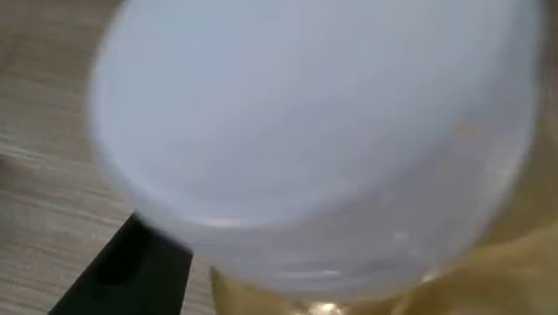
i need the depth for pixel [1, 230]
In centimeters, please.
22.9 centimeters.
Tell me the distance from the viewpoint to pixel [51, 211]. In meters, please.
0.229 meters.
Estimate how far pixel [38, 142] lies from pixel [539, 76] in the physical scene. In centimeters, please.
29.6 centimeters.
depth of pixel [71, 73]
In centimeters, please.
26.7 centimeters.
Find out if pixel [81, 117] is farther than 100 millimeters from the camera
Yep.
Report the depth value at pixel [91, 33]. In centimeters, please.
27.9 centimeters.
